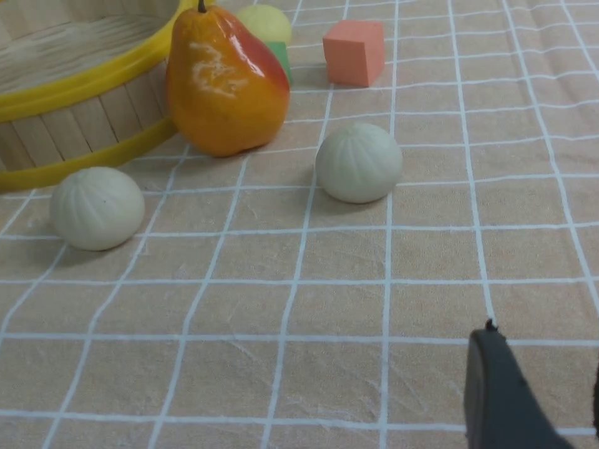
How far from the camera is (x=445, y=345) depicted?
24.8 cm

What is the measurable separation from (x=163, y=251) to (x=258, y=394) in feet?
0.379

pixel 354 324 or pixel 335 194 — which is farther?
pixel 335 194

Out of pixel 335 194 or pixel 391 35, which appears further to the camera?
pixel 391 35

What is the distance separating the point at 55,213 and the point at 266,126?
0.138 metres

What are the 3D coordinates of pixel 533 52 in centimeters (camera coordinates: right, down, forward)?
(18.2, -13.4, 43.6)

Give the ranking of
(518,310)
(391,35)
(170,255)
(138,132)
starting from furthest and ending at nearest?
(391,35) → (138,132) → (170,255) → (518,310)

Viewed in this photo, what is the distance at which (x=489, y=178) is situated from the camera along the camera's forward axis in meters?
0.331

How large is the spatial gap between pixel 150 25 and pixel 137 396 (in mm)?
352

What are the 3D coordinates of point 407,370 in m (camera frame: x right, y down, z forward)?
(0.047, 0.063, 0.242)

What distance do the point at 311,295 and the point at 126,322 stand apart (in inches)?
3.72

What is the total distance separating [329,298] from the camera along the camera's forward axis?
0.919ft

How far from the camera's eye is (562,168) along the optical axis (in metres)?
0.327

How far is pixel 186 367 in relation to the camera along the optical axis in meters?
0.264

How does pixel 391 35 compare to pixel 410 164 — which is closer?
pixel 410 164

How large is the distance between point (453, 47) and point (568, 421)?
333mm

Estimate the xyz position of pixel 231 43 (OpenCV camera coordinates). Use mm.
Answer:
(-41, -111, 351)

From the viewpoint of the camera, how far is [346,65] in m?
0.433

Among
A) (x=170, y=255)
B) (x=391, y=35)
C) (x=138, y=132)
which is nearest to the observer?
(x=170, y=255)

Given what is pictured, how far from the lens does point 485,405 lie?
8.5cm

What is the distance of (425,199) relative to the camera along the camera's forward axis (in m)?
0.325

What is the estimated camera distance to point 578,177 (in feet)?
1.048

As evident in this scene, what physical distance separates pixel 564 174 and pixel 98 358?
271 millimetres
